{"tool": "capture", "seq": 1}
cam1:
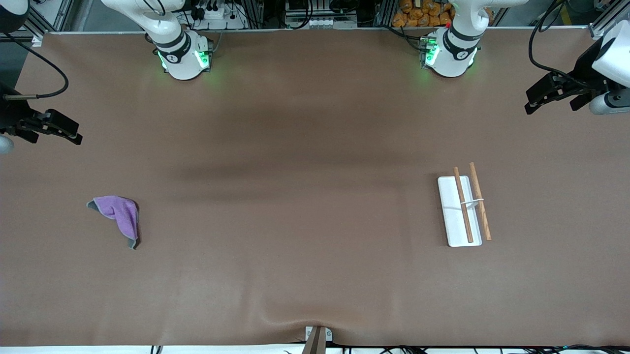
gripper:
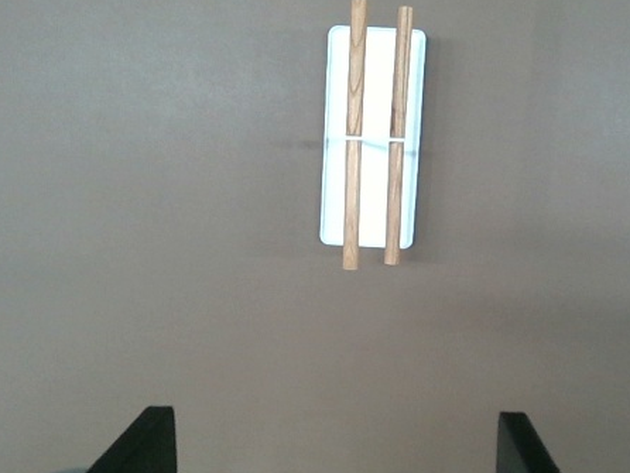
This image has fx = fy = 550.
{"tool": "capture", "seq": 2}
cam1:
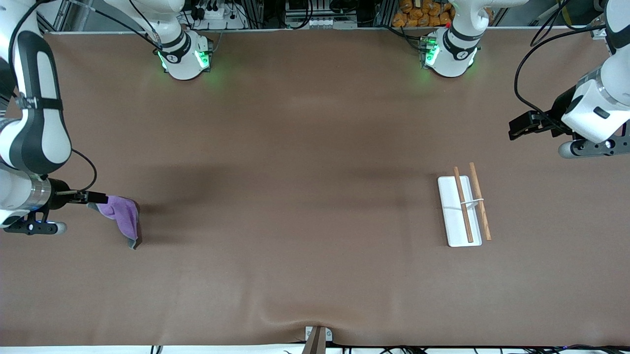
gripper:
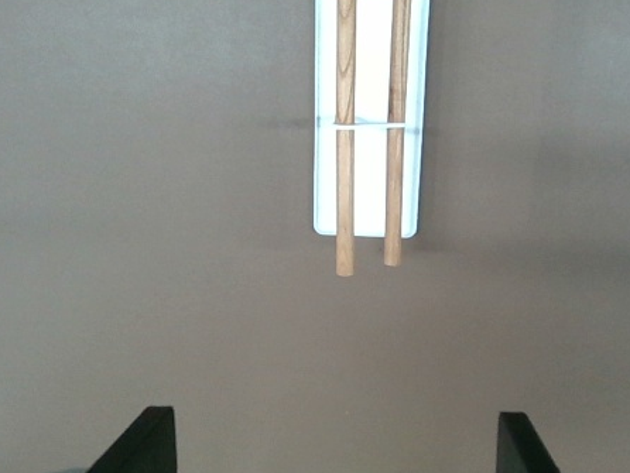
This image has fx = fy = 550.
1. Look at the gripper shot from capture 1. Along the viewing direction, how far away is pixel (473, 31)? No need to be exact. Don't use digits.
twenty-three inches
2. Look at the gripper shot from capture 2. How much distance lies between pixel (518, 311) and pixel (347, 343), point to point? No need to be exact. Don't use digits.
seven inches
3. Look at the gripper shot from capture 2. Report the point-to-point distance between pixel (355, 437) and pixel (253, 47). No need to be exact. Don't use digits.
seventeen inches
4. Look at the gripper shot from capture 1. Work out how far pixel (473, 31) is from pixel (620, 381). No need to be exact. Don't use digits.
eighteen inches
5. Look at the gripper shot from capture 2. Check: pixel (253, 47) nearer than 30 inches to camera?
yep
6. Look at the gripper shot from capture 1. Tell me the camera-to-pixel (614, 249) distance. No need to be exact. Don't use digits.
twenty-four inches
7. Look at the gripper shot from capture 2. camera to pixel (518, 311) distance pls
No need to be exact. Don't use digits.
twenty-three inches
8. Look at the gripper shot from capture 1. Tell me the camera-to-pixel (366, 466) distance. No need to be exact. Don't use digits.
twenty-seven inches
